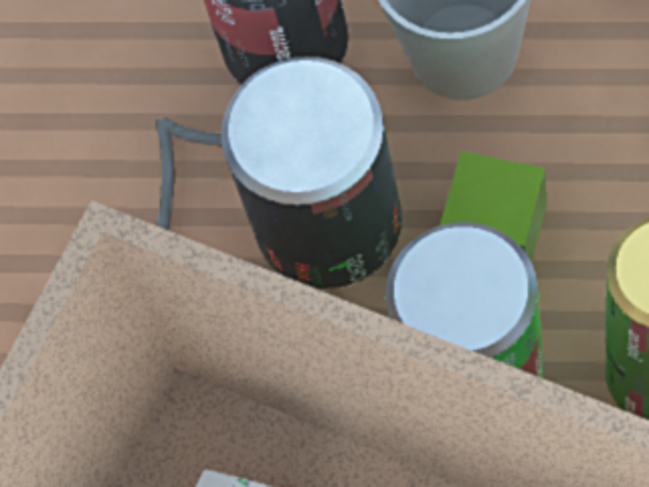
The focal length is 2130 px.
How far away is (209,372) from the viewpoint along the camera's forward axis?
3.362 ft

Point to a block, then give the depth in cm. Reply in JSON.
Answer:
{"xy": [498, 197], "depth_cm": 102.0}

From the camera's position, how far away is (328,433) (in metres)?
1.024

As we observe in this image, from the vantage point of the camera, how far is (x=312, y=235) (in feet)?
3.255

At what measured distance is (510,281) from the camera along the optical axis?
36.05 inches

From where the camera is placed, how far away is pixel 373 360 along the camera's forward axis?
2.911 ft

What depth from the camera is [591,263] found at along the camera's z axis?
1.046 m

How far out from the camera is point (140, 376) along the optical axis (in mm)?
1002

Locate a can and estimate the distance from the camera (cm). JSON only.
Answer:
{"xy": [314, 170], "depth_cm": 96.1}

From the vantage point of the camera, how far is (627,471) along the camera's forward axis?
0.867 metres
